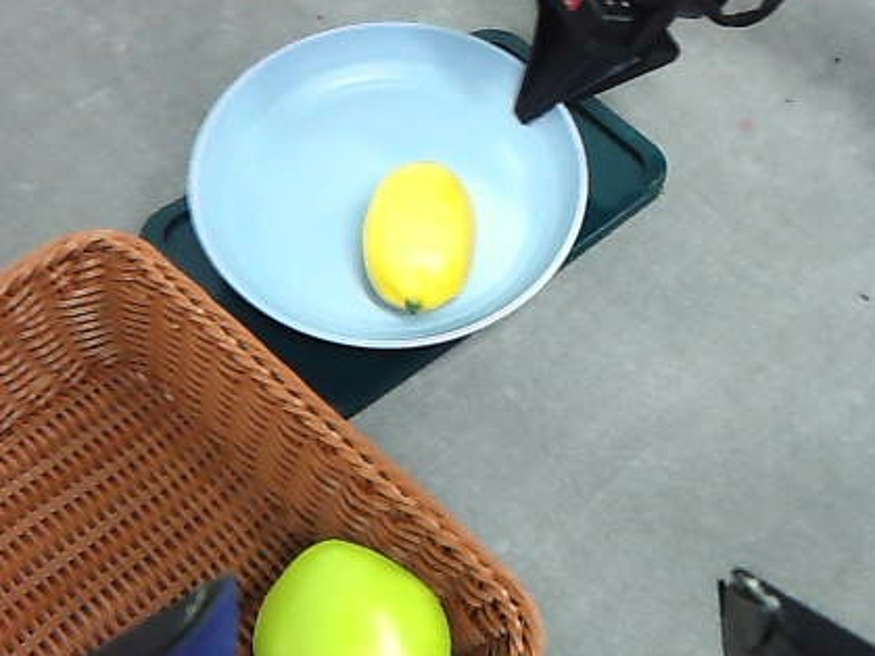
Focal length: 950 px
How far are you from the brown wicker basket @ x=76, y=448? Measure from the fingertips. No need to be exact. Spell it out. Three hundred sixty-six millimetres
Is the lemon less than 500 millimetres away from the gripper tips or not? Yes
